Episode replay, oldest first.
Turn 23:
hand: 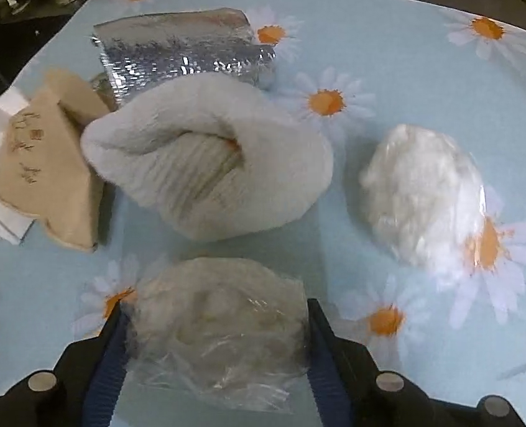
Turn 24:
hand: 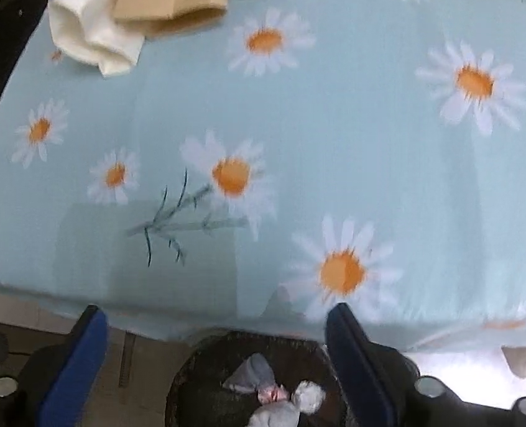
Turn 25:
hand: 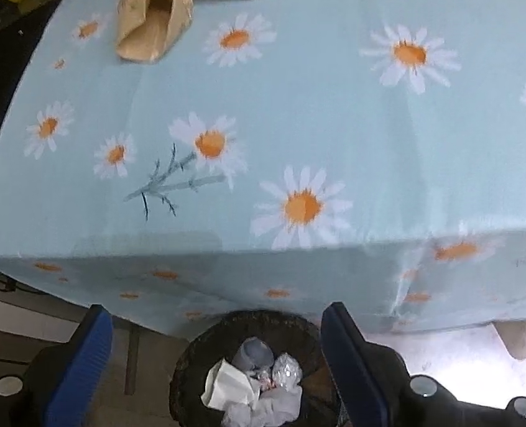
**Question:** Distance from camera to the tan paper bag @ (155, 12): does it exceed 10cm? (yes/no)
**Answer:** yes

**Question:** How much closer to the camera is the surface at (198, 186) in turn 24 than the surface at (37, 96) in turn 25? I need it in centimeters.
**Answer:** 12.8cm

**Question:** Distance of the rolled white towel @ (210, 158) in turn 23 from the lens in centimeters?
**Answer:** 14.9cm

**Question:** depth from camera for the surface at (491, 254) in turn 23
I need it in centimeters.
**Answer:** 14.3cm

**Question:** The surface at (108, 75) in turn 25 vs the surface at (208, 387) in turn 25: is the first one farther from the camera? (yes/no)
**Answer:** no

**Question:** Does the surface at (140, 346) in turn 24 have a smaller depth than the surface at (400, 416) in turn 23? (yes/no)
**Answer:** no

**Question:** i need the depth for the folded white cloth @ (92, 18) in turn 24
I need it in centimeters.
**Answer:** 21.4cm

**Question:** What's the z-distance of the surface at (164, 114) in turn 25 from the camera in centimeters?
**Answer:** 26.6cm

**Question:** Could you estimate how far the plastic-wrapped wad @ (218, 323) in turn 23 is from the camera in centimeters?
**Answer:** 10.4cm

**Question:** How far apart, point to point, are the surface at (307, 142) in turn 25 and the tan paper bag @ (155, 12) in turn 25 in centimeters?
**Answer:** 17.7cm

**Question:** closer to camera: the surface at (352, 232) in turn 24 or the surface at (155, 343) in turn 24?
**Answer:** the surface at (352, 232) in turn 24

